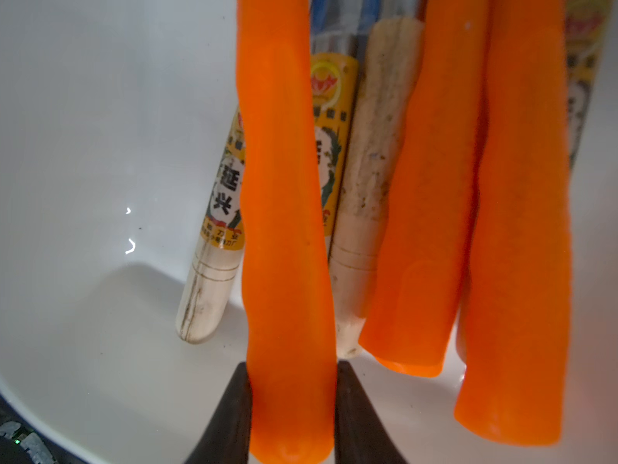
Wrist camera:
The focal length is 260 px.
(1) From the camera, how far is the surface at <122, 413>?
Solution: 11.2 centimeters
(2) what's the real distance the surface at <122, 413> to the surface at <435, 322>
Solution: 13.9 centimeters
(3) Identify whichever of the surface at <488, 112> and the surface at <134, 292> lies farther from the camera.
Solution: The surface at <134, 292>
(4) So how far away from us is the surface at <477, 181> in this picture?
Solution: 9.2 centimeters
